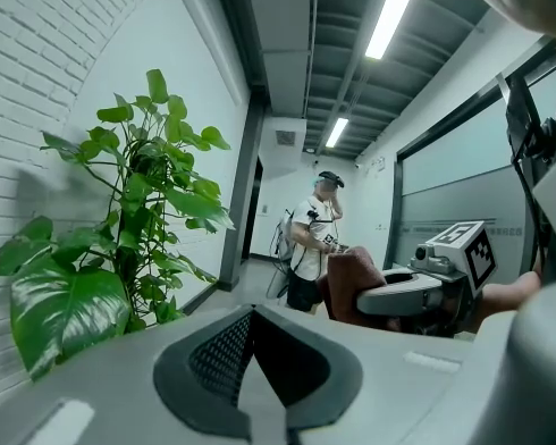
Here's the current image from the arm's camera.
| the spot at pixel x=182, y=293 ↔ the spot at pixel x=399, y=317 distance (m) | 1.70 |
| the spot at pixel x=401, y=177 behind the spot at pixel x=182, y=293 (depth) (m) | 1.14 |
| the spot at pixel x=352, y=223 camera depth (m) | 4.15 |
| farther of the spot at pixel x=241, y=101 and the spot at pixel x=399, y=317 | spot at pixel x=241, y=101 |
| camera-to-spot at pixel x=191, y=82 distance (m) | 0.99 |
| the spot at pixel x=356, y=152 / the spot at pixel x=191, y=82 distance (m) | 4.22 |
